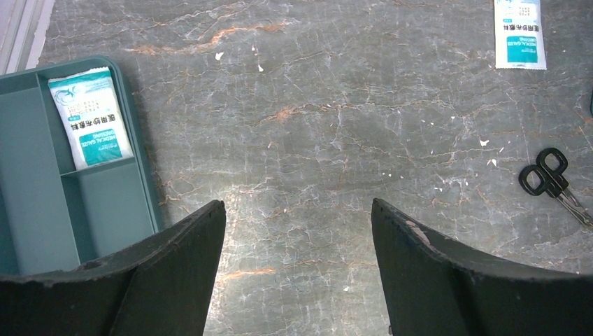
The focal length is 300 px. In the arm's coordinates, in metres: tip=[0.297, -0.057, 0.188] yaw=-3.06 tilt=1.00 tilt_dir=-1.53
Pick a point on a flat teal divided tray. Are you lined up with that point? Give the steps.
Flat teal divided tray: pixel (28, 175)
Going straight down, the gripper lands at: (287, 204)
Error right in the picture ~ -0.268 m
Error up in the picture ~ 0.031 m
Picture right, in the arm's axes = (cos(yaw), sin(yaw)) = (cos(-3.06), sin(-3.06)) = (-0.997, -0.082)
Picture up, in the arm's axes = (-sin(yaw), cos(yaw)) = (0.082, -0.997)
Move = error right * picture right + error up * picture up = -0.268 * (-0.997, -0.082) + 0.031 * (0.082, -0.997) = (0.270, -0.009) m
New position = tip + move = (0.297, -0.057) + (0.270, -0.009) = (0.567, -0.066) m
Distance to move = sqrt(0.270**2 + (-0.009)**2) = 0.270 m
Lined up (within 0.02 m)? 0.270 >= 0.02, so no
